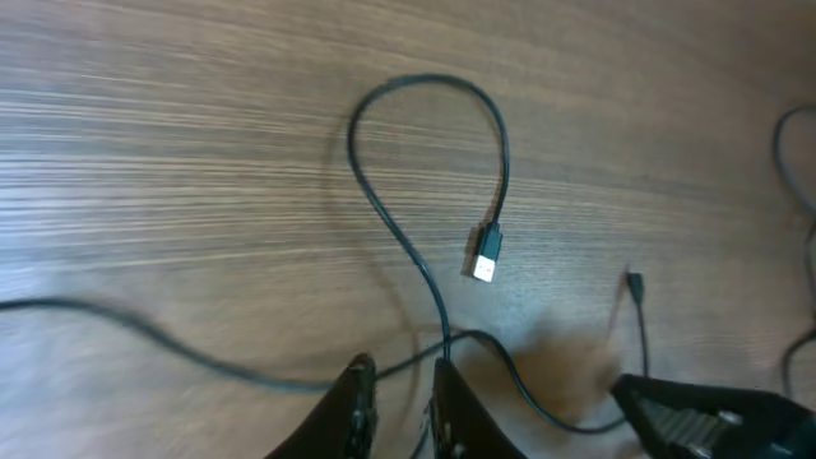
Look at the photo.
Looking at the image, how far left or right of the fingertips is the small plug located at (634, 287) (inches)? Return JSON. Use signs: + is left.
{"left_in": -6.4}
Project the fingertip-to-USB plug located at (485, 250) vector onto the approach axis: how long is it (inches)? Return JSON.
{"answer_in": 5.5}
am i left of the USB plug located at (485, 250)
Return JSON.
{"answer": true}
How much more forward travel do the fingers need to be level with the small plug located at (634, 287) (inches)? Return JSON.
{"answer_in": 7.0}
